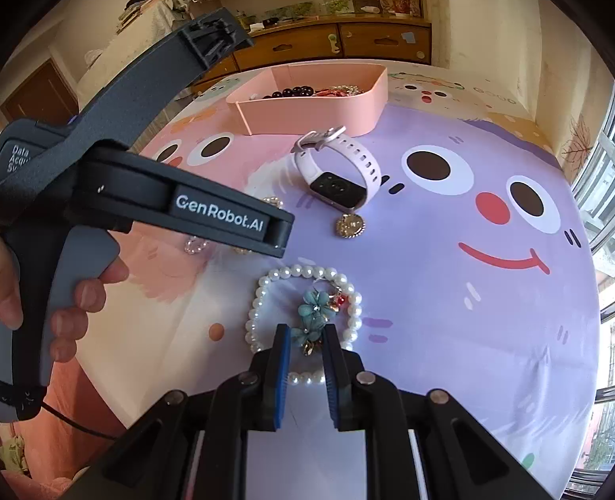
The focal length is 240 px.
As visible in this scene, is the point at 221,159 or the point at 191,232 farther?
the point at 221,159

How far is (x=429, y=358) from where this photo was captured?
0.113 metres

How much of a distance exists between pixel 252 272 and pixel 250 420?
112mm

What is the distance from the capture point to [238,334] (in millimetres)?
144

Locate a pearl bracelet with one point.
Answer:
(304, 312)

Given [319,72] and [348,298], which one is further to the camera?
[319,72]

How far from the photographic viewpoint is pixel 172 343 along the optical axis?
0.150 metres

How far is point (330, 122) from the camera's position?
0.215 metres

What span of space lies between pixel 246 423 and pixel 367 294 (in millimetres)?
102

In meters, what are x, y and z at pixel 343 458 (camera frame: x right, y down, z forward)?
(0.020, 0.112, 0.093)

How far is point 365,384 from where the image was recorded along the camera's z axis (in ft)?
0.230

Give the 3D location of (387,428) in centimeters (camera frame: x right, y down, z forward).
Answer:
(2.2, 4.7, 4.9)

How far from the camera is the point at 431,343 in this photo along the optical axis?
117 mm

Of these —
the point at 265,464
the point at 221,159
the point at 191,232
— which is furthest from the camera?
the point at 221,159

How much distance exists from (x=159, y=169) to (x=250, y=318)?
0.110 m

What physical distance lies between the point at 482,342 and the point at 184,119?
1.788 ft

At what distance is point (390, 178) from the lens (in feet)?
0.606

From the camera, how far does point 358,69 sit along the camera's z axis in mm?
251
